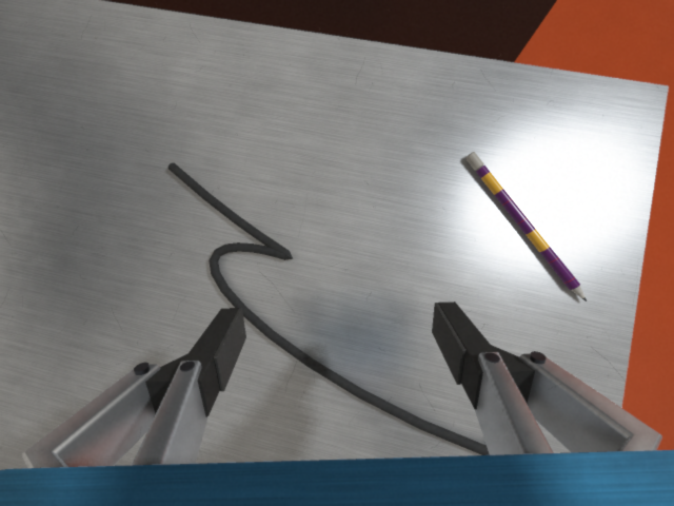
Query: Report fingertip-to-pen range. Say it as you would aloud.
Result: sixteen centimetres
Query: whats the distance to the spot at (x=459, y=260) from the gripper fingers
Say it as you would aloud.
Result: thirteen centimetres
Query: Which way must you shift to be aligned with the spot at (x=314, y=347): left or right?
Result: left
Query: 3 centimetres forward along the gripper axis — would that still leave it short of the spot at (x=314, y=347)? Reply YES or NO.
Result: YES
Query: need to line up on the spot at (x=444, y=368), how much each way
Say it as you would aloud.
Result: right by eight centimetres and down by eight centimetres
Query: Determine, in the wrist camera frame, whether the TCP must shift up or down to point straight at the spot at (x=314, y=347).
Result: down
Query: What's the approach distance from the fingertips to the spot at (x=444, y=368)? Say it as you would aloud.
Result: five centimetres
